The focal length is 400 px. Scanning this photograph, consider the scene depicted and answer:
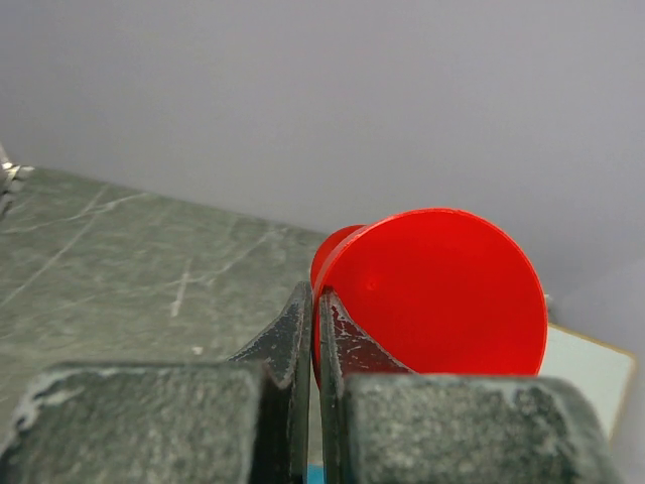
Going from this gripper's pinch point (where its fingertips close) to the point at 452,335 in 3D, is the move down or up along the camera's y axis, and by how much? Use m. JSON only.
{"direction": "down", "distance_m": 0.020}

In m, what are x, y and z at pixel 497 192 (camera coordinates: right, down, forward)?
(0.302, -0.090, 0.675)

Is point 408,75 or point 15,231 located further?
point 15,231

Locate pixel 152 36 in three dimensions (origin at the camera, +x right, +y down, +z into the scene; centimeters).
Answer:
(-20.2, -24.8, 46.6)

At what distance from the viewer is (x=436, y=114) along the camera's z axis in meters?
0.544

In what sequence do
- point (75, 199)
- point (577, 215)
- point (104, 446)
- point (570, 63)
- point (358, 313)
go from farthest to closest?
point (577, 215), point (75, 199), point (570, 63), point (358, 313), point (104, 446)

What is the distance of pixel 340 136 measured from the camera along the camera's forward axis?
1.929 ft

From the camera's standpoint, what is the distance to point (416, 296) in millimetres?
175

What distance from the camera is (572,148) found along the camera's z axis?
1.914 feet

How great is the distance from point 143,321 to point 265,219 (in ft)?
0.956

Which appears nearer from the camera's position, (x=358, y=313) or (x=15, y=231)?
(x=358, y=313)

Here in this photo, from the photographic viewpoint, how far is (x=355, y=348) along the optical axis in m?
0.088

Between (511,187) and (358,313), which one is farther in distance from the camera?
(511,187)

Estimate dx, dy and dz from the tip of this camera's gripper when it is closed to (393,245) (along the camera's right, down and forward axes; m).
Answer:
(0.029, -0.018, 0.015)

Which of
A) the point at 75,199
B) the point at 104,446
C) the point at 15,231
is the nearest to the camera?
the point at 104,446

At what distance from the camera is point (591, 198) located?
2.212ft

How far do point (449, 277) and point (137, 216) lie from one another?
25.06 inches

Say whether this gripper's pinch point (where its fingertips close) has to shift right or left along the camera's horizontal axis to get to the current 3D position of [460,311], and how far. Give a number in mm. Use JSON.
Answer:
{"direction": "right", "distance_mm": 58}

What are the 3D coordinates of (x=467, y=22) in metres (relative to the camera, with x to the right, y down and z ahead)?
(0.162, -0.248, 0.436)

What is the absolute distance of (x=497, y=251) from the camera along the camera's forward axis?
0.146 m

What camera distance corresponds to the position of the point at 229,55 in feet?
1.588

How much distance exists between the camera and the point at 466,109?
21.01 inches

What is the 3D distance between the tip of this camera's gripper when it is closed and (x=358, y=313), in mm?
34

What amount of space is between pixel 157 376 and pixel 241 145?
0.613 m

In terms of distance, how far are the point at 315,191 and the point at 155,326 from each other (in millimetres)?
342

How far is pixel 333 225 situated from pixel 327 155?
0.191m

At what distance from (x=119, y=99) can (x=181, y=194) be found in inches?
8.10
